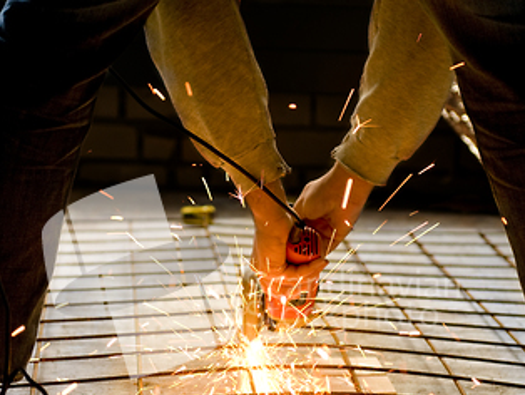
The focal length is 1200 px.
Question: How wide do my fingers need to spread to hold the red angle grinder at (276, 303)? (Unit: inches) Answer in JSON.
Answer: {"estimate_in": 4.6}

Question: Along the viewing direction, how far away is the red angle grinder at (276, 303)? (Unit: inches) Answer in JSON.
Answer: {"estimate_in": 71.6}

